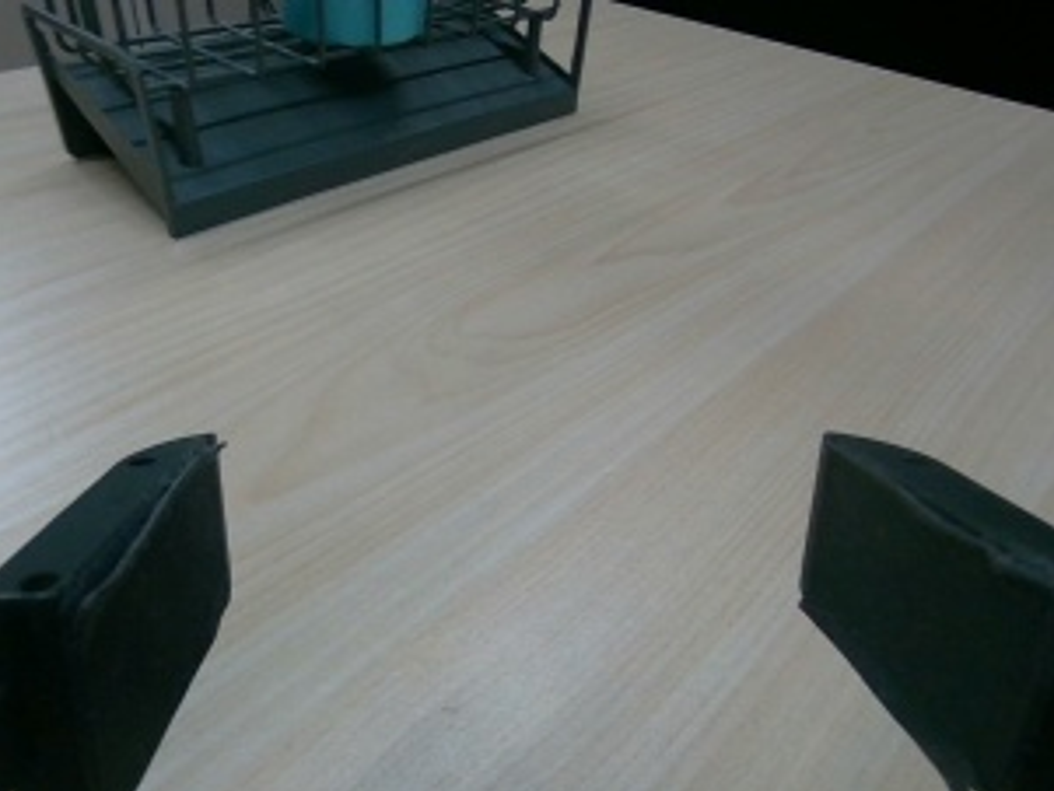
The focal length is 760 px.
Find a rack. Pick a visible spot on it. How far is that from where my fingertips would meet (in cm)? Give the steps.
Where the fingertips would meet: pixel (520, 471), depth ≈ 11.4 cm
Rack: pixel (309, 96), depth ≈ 32.6 cm
Ahead = object depth - fingertip depth = 32.6 - 11.4 = 21.2 cm
Right of the fingertips ≈ -7.2 cm
Down from the fingertips ≈ -14.7 cm
Total distance = sqrt(ahead^2 + right^2 + down^2) = sqrt(21.2^2 + (-7.2)^2 + (-14.7)^2) = 26.8 cm
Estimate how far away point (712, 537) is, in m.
0.179
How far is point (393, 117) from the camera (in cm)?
33.3
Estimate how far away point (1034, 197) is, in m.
0.347
